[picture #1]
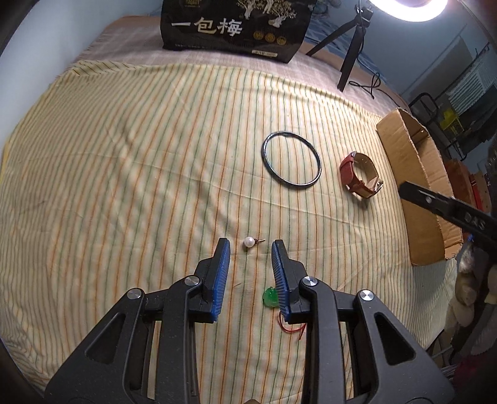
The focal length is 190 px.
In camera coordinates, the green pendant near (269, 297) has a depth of 14.2 centimeters.
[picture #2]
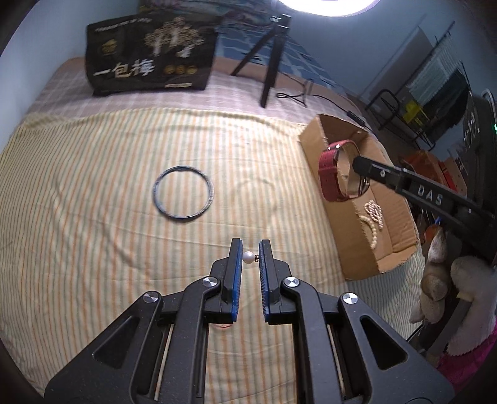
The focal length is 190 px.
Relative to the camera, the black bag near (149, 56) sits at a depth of 22.3 centimeters.
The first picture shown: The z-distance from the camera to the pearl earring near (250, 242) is 15.2 centimeters.
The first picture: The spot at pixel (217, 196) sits 16.0 centimeters from the camera.
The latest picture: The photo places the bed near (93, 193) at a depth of 16.9 centimeters.
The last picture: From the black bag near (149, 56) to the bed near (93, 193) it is 23.6 centimeters.
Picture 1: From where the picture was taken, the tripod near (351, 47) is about 25.0 centimeters away.
